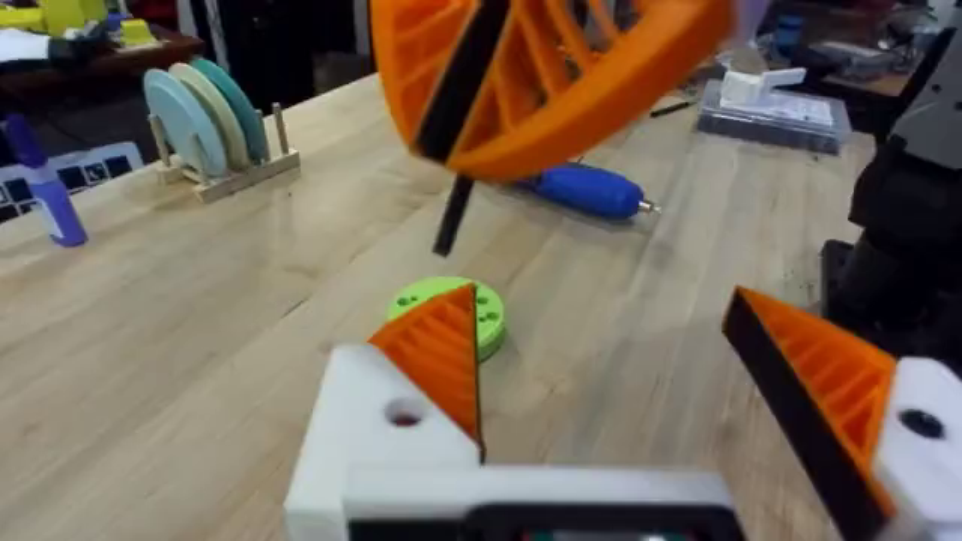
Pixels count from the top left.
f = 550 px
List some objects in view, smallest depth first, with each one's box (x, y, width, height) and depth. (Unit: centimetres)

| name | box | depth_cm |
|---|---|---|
| lime green plastic disc | [388, 277, 119, 84] | 41.5 |
| purple bottle | [6, 114, 81, 132] | 47.9 |
| light blue plate | [144, 69, 83, 107] | 52.9 |
| cream plate | [168, 63, 82, 107] | 53.2 |
| blue screwdriver | [520, 164, 140, 55] | 55.2 |
| light blue plate | [189, 57, 80, 105] | 56.9 |
| clear plastic box | [697, 80, 155, 75] | 74.7 |

